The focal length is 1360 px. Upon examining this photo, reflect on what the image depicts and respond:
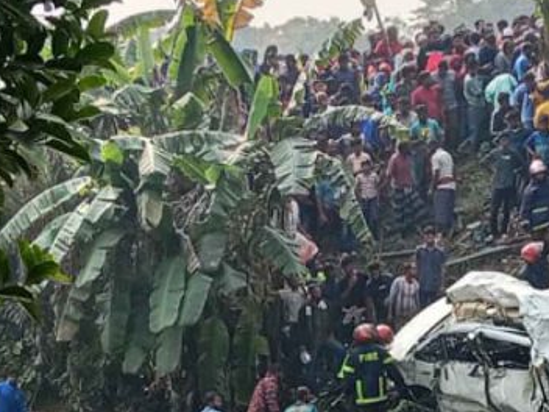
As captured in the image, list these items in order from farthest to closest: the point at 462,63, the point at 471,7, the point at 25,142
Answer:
1. the point at 471,7
2. the point at 462,63
3. the point at 25,142

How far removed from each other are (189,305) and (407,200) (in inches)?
172

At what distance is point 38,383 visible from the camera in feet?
62.7

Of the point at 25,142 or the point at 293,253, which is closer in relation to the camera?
the point at 25,142

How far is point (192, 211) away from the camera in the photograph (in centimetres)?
1730

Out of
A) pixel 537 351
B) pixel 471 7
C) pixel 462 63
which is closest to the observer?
pixel 537 351

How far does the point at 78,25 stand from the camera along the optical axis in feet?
11.9

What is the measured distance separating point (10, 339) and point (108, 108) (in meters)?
4.63

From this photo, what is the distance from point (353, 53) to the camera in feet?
68.0

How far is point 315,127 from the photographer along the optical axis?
17624 mm

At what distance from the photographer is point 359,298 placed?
1666cm

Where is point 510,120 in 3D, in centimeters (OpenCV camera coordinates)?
(308, -111, 1771)

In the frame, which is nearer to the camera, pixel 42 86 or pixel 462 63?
pixel 42 86

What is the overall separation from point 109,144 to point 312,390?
387 centimetres

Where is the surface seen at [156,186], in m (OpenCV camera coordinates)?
(-1.44, -0.24, 16.59)

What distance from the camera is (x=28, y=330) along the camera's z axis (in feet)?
64.2

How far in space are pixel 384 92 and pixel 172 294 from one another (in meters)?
5.46

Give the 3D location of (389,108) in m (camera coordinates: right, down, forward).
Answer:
(1.68, -1.43, 19.90)

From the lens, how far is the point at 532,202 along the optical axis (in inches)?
689

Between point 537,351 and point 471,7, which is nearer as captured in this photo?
point 537,351

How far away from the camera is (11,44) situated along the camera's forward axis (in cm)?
346

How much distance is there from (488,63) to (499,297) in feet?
20.1

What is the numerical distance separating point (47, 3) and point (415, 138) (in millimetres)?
15102
